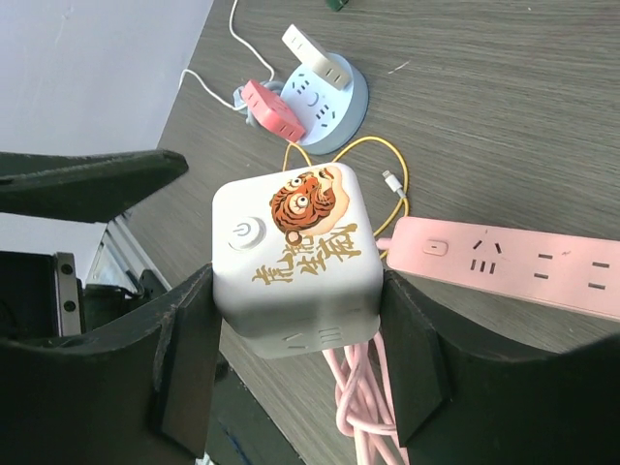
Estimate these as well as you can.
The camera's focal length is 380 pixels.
If the left and right halves of the photo were swapped, would the pink power strip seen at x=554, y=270 end up in the right half? no
Numbering them 1 and 2 from the right in this photo, which gets number 1, the pink block seen at x=269, y=110 or the pink power strip? the pink power strip
If you set aside whichever of the white cube plug adapter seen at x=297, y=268 and the pink power strip is farther from the camera, is the white cube plug adapter what remains? yes
In a camera frame with z pointing forward, is the z-offset from the pink power strip to the pink block seen at x=269, y=110 positive or negative? positive
